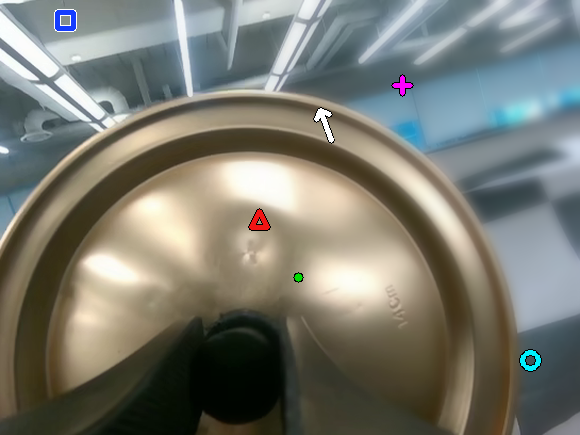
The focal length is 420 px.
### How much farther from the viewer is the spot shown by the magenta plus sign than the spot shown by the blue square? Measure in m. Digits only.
2.333

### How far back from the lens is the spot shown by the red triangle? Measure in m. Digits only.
0.142

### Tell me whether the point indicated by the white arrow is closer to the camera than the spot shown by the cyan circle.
yes

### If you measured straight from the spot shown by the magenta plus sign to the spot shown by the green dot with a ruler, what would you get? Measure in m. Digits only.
5.205

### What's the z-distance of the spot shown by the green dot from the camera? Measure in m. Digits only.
0.140

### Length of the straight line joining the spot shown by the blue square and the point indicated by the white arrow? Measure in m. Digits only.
3.074

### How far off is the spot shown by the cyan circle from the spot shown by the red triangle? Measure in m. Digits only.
0.573

